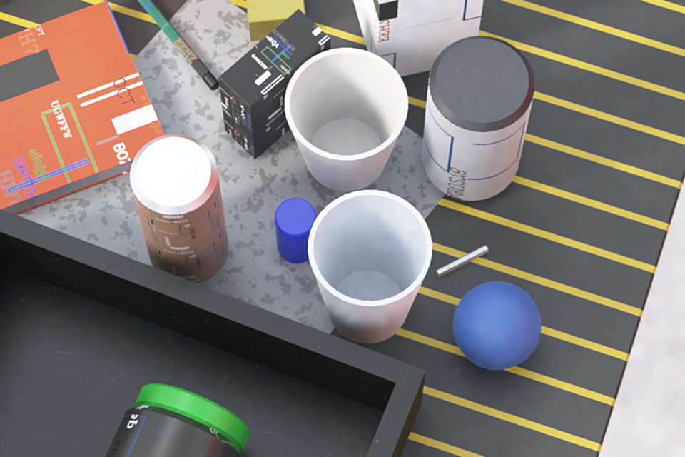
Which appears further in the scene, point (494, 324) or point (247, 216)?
point (247, 216)

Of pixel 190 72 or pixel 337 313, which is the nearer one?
pixel 337 313

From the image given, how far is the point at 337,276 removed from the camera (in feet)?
4.290

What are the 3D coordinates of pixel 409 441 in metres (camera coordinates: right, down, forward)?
(0.043, 0.137, 1.283)

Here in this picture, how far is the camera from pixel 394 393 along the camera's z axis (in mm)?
1216

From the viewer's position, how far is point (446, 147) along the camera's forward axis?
4.177 ft

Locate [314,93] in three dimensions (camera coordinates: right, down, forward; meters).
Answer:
(-0.019, -0.089, 1.320)

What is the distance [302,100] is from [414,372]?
20.6cm

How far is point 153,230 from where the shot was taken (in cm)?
123.5

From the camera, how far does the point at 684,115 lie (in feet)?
4.484

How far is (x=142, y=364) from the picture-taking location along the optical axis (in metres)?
1.298

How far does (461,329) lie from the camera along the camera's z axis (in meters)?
1.266

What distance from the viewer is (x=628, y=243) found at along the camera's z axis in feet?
4.372

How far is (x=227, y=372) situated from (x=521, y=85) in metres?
0.266

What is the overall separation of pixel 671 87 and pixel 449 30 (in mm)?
166

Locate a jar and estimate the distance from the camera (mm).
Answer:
(178,426), 1201 mm

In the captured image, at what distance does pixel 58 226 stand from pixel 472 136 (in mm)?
293

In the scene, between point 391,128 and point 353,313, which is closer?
point 353,313
